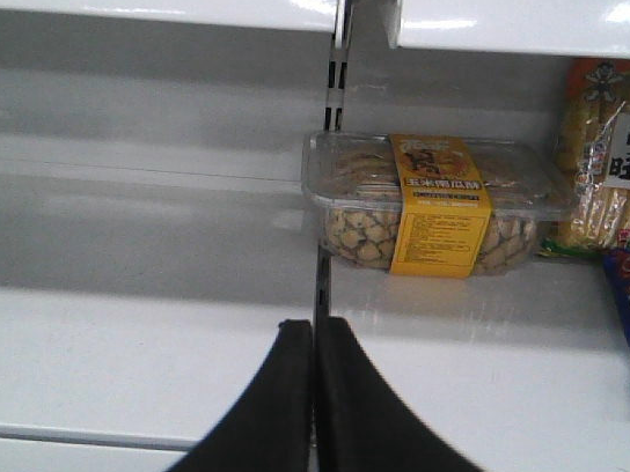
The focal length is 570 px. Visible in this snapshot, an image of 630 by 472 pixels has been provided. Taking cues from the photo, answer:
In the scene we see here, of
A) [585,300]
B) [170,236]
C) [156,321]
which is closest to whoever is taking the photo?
[156,321]

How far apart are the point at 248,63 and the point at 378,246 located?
23.4 cm

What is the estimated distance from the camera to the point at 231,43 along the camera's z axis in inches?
22.36

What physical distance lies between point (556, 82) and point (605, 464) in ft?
1.186

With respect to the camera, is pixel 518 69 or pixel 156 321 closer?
pixel 156 321

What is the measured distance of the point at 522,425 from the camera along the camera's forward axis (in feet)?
1.309

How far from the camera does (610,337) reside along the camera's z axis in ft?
1.578

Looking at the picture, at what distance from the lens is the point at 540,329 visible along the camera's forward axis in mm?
484

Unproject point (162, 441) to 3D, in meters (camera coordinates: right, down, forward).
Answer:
(-0.099, 0.134, 0.375)

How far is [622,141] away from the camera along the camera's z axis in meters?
0.533

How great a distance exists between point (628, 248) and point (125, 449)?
1.582 ft

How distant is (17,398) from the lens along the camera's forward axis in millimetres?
396

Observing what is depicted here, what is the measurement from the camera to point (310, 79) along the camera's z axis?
0.585 meters

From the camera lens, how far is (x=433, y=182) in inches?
19.58

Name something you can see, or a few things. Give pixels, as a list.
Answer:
- clear snack tub [438,204]

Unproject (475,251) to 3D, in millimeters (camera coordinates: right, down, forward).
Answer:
(141, 14, 504)

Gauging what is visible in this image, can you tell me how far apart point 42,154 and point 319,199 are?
36.4cm

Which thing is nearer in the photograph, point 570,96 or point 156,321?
point 156,321
